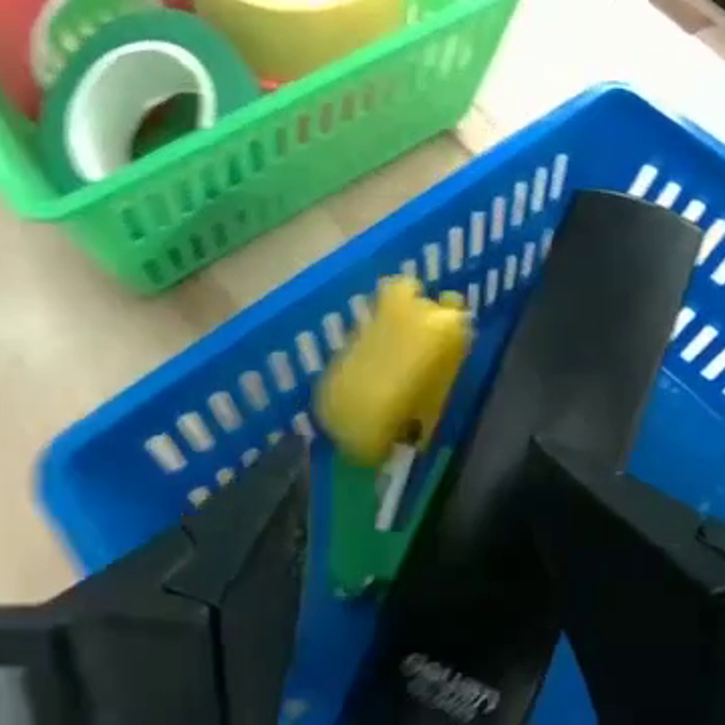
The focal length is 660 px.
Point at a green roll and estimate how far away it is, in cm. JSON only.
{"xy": [158, 61], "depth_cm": 18.0}
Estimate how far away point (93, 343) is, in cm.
18.3
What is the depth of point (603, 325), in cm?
11.4
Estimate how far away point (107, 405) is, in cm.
11.4
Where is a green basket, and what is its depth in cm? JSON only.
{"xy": [158, 220], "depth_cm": 16.0}
